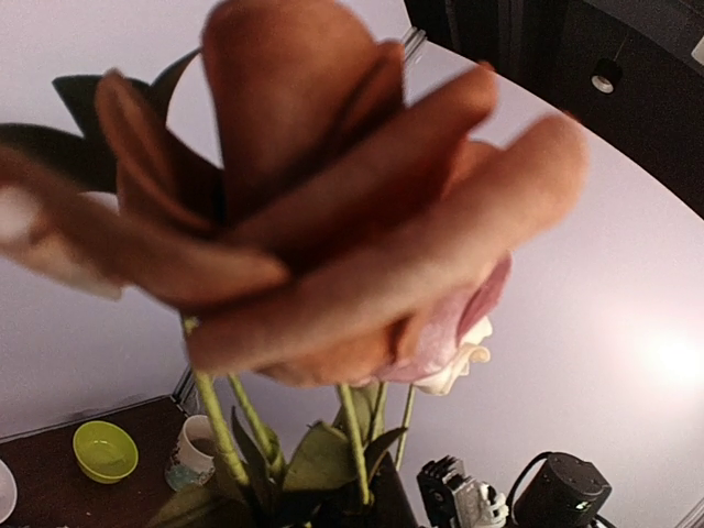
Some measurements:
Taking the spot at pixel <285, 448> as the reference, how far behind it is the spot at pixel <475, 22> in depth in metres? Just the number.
1.75
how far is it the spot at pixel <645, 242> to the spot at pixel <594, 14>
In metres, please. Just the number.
2.10
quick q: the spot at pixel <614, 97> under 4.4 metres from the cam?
yes
